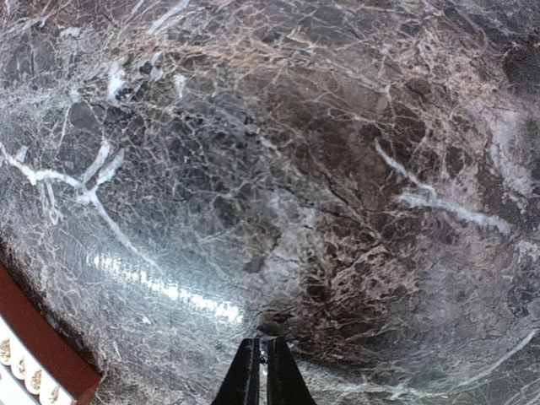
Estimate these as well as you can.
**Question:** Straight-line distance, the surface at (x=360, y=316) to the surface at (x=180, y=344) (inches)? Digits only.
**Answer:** 2.9

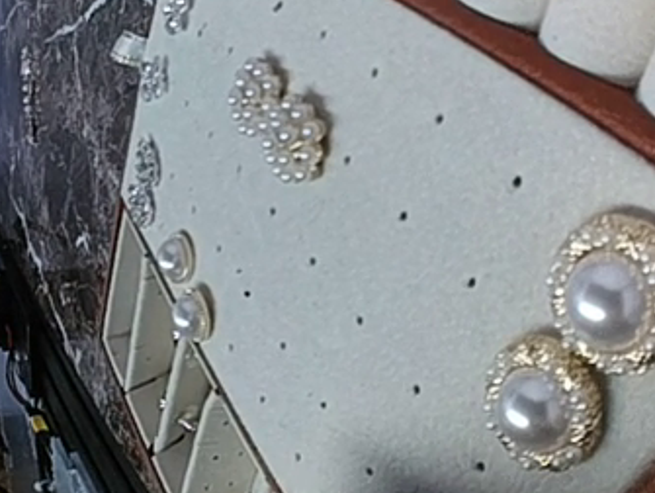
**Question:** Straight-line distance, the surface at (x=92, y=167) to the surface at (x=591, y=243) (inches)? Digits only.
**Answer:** 10.7

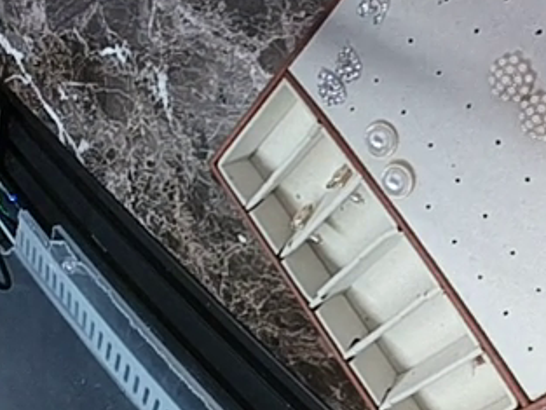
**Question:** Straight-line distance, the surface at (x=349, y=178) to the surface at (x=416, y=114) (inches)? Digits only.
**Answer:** 1.4

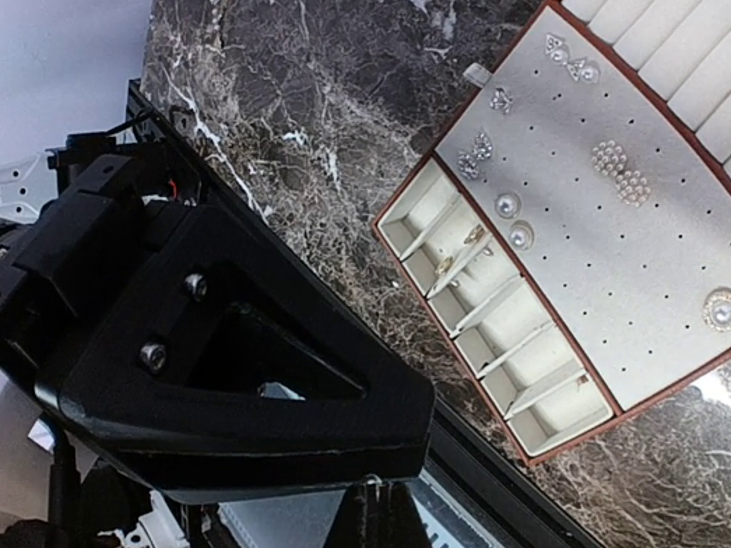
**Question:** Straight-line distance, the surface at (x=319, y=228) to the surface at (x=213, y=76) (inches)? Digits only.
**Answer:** 8.2

